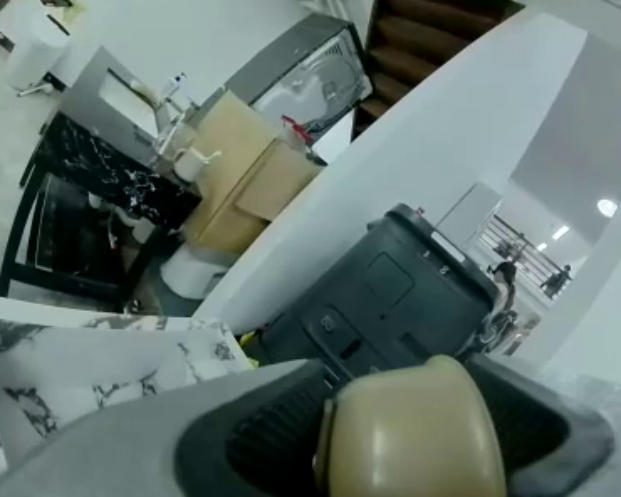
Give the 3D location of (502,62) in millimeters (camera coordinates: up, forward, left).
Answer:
(952, 825, -873)

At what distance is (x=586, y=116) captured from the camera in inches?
64.93

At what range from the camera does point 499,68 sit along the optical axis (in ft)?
2.770

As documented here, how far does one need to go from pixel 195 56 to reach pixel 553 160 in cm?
484.1

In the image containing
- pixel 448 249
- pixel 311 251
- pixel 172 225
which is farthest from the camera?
pixel 311 251

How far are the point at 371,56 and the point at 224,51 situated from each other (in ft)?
5.408

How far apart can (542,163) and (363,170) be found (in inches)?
150.73

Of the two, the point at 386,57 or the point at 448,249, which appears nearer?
the point at 448,249

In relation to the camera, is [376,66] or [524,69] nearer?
[524,69]

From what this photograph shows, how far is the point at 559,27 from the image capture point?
0.773 meters

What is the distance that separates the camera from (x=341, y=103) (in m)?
1.636

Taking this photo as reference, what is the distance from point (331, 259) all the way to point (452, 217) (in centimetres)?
138.1

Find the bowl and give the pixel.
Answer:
[413,481]

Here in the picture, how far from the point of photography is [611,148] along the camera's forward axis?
1.554 m

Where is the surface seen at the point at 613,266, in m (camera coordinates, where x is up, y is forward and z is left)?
(-0.043, 0.261, -0.571)

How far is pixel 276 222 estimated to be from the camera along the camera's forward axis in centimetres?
96.4

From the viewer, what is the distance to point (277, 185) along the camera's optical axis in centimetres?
89.9

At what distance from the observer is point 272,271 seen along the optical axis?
0.989 meters
